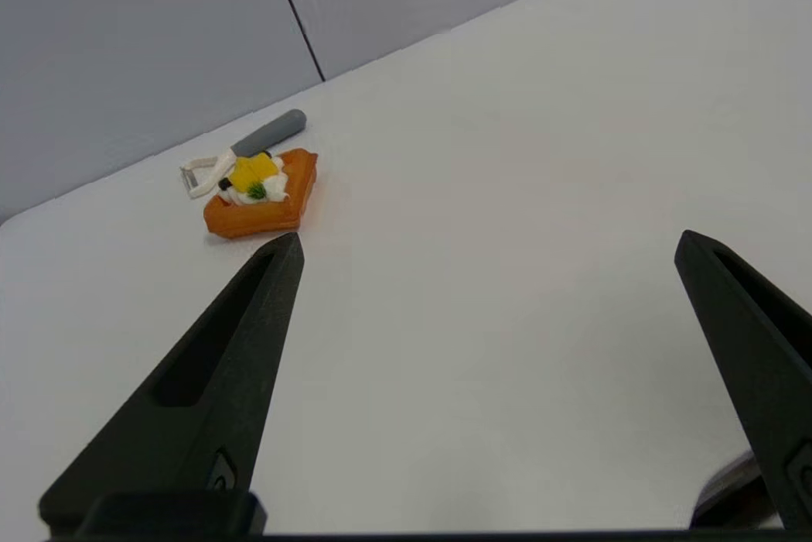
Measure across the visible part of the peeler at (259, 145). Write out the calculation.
Physical span ≈ 14.2 cm
Endpoints: (185, 184), (305, 122)
Span in pixels = sqrt((305 - 185)^2 + (184 - 122)^2) = 135 px
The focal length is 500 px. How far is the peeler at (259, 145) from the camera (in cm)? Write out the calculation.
Depth = focal length * physical span / span in pixels = 500 * 14.2 / 135 = 52.6 cm
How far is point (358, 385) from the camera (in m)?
0.320
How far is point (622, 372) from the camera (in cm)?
28.8
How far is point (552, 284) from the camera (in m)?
0.341
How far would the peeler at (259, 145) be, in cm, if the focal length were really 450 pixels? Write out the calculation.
Depth = focal length * physical span / span in pixels = 450 * 14.2 / 135 = 47.3 cm
